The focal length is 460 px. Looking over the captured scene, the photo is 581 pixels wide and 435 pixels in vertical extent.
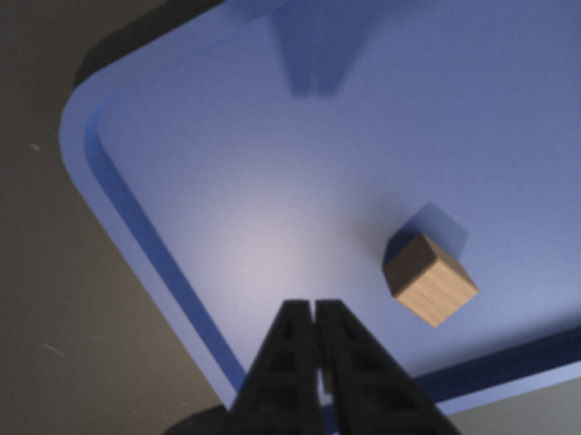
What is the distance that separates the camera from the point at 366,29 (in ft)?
0.45

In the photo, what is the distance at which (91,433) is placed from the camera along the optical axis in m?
0.21

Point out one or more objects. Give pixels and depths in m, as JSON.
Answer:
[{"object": "tray", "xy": [375, 164], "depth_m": 0.154}, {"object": "cube", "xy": [427, 280], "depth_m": 0.150}]

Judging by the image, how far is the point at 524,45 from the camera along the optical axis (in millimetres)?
140

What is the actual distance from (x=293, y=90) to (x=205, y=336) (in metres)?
0.10

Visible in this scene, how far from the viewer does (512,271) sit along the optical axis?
17.2 centimetres

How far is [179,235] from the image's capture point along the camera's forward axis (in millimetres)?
163

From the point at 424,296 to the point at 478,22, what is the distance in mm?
85

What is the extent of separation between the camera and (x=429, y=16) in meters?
0.14

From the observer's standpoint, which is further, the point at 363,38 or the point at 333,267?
the point at 333,267

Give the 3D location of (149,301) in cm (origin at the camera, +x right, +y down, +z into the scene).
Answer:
(-5.6, 3.4, 17.9)

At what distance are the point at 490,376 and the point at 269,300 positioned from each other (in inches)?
3.62

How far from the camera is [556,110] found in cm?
14.8

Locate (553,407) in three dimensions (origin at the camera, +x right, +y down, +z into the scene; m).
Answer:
(0.112, 0.082, 0.205)

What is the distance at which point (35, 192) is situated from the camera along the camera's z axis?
159 millimetres

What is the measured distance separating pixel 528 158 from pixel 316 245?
0.245ft
